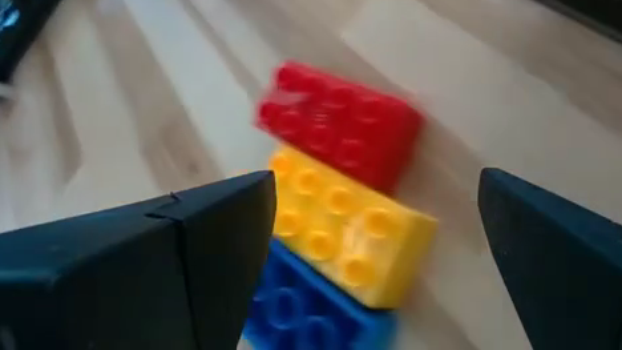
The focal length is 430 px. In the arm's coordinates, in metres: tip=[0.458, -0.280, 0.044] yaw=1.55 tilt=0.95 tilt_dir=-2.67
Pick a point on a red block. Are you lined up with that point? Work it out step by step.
Red block: at (346, 123)
Where the gripper would land if it went straight down: (425, 212)
Offset right in the picture ≈ -0.022 m
Offset up in the picture ≈ 0.032 m
Picture right, in the arm's axes = (cos(yaw), sin(yaw)) = (cos(1.55), sin(1.55)) = (0.021, 1.000)
Picture up, in the arm's axes = (-sin(yaw), cos(yaw)) = (-1.000, 0.021)
Move = offset right * picture right + offset up * picture up = -0.022 * (0.021, 1.000) + 0.032 * (-1.000, 0.021) = (-0.032, -0.021) m
New position = tip + move = (0.458, -0.280) + (-0.032, -0.021) = (0.426, -0.301) m
Length of the move = sqrt((-0.032)^2 + (-0.021)^2) = 0.038 m
Lined up (within 0.02 m)? 0.038 >= 0.02, so no
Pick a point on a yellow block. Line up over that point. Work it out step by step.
Yellow block: at (354, 232)
Where the gripper would land if it went straight down: (425, 212)
Offset right in the picture ≈ -0.020 m
Offset up in the picture ≈ -0.005 m
Picture right, in the arm's axes = (cos(yaw), sin(yaw)) = (cos(1.55), sin(1.55)) = (0.021, 1.000)
Picture up, in the arm's axes = (-sin(yaw), cos(yaw)) = (-1.000, 0.021)
Move = offset right * picture right + offset up * picture up = -0.020 * (0.021, 1.000) + (-0.005) * (-1.000, 0.021) = (0.005, -0.020) m
New position = tip + move = (0.458, -0.280) + (0.005, -0.020) = (0.463, -0.300) m
Length of the move = sqrt(0.005^2 + (-0.020)^2) = 0.021 m
Lined up already (within 0.02 m)? 0.021 >= 0.02, so no
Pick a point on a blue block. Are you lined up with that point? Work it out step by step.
Blue block: at (307, 317)
Where the gripper would land if it went straight down: (425, 212)
Offset right in the picture ≈ -0.038 m
Offset up in the picture ≈ -0.030 m
Picture right, in the arm's axes = (cos(yaw), sin(yaw)) = (cos(1.55), sin(1.55)) = (0.021, 1.000)
Picture up, in the arm's axes = (-sin(yaw), cos(yaw)) = (-1.000, 0.021)
Move = offset right * picture right + offset up * picture up = -0.038 * (0.021, 1.000) + (-0.030) * (-1.000, 0.021) = (0.029, -0.039) m
New position = tip + move = (0.458, -0.280) + (0.029, -0.039) = (0.487, -0.319) m
Length of the move = sqrt(0.029^2 + (-0.039)^2) = 0.049 m
Lined up (within 0.02 m)? 0.049 >= 0.02, so no
